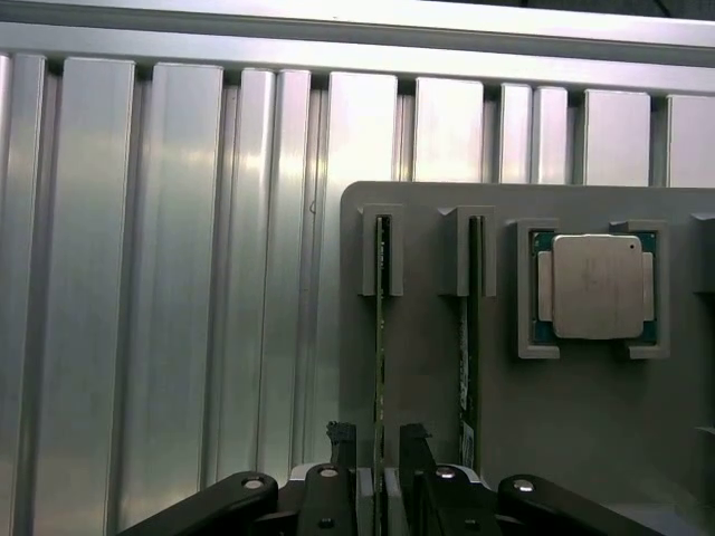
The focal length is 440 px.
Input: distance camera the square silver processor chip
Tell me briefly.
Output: 17.9 cm, roughly.
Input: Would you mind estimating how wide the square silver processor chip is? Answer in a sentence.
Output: My estimate is 3.8 cm.
